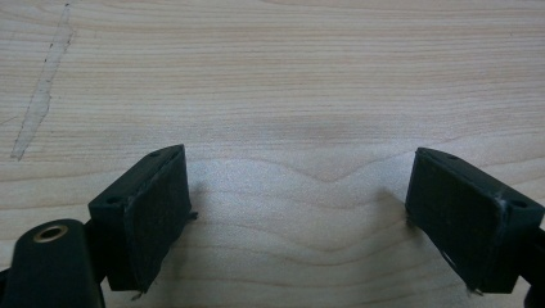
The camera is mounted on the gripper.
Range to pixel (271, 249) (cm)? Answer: Close to 12.0 centimetres.
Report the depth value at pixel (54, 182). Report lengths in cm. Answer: Roughly 12.8 centimetres from the viewpoint.
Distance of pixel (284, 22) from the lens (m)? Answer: Maybe 0.178 metres.
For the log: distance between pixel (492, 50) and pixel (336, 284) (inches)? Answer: Around 6.9 inches.
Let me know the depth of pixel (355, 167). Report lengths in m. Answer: About 0.137 metres from the camera.
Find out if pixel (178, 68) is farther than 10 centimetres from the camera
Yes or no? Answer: Yes
